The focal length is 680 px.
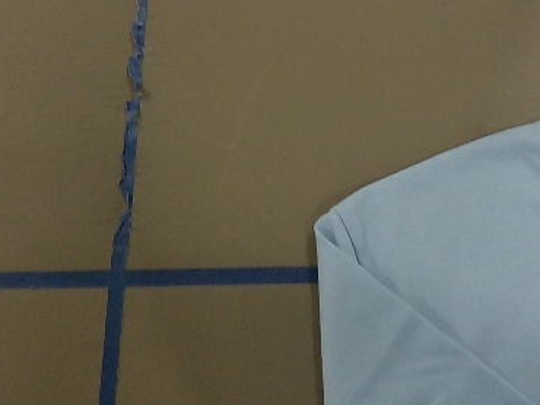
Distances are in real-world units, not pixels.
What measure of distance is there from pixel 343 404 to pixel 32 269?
20.0 cm

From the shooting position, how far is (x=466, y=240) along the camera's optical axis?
1.317ft

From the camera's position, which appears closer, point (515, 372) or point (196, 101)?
point (515, 372)

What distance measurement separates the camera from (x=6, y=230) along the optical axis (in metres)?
0.431

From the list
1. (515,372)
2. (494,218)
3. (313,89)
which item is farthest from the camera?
(313,89)

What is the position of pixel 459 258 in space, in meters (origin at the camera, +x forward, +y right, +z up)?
(0.399, 0.113, -0.033)

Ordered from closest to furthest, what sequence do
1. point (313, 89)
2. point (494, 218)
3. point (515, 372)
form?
point (515, 372) → point (494, 218) → point (313, 89)

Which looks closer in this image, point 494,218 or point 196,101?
point 494,218

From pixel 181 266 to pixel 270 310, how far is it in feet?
0.196

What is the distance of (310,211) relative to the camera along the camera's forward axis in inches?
16.47

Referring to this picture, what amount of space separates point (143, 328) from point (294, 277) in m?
0.092

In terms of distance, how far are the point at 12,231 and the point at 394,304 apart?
0.235 metres

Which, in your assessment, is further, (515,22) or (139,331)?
(515,22)

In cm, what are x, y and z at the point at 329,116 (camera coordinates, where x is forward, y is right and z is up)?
(43.4, 3.8, 5.5)

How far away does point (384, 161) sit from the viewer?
42.3 cm

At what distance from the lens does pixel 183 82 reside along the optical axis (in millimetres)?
448

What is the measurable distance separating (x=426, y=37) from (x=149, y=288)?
0.787ft

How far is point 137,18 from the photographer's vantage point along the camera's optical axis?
1.524 feet

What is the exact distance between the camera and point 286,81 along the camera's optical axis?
0.443 meters

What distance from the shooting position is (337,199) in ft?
1.375

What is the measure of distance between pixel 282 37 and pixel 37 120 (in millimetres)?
167

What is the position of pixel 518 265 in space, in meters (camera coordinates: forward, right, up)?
(0.395, 0.148, -0.038)

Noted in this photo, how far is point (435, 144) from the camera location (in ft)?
1.386
